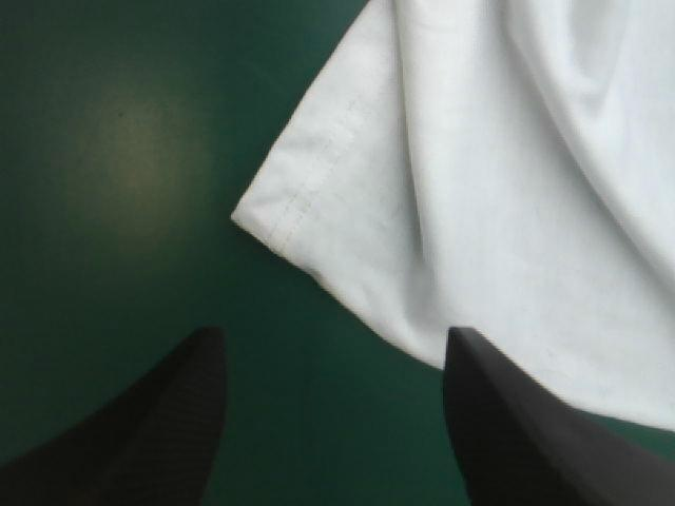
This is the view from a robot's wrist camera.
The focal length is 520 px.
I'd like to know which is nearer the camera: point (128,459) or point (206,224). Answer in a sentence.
Point (128,459) is closer to the camera.

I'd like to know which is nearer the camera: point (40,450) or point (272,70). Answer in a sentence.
Point (40,450) is closer to the camera.

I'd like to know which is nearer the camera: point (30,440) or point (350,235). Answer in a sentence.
Point (350,235) is closer to the camera.

